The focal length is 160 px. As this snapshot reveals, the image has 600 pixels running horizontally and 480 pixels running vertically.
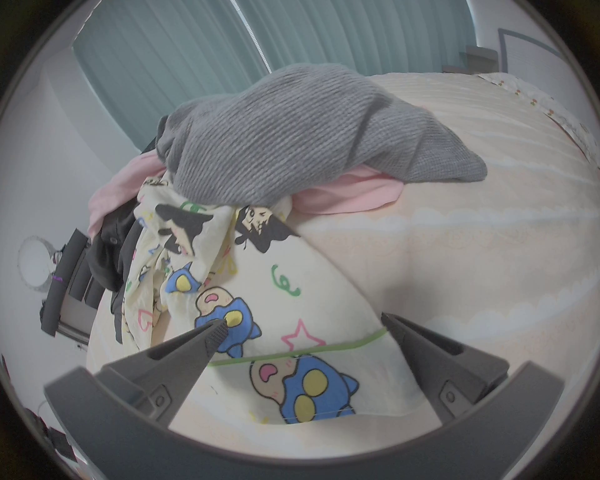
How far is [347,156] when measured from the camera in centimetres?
8.0

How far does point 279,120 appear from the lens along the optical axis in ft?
0.23

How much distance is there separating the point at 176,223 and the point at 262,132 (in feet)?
0.25

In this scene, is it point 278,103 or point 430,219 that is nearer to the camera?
point 278,103

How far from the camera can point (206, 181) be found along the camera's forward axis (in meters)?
0.09

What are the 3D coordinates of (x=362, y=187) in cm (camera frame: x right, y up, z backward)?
(4.6, 3.9, -11.0)

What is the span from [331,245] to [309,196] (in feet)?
0.13

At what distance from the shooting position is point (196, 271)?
0.296ft

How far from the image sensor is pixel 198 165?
0.08 m

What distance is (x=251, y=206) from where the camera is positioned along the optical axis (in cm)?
9.5

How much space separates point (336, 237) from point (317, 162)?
0.184ft

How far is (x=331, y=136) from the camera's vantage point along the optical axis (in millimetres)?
73

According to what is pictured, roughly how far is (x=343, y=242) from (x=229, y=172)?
0.09 meters

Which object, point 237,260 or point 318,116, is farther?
point 237,260

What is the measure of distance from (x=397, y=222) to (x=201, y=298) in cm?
14.5

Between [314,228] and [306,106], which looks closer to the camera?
[306,106]

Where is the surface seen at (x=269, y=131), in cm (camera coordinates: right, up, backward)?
(-1.5, 5.5, -7.1)

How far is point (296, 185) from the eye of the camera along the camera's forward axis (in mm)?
85

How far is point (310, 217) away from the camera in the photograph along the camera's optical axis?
13.4cm

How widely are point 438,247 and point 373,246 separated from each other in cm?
4.3

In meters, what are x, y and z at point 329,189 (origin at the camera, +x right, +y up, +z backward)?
(0.021, 0.036, -0.110)
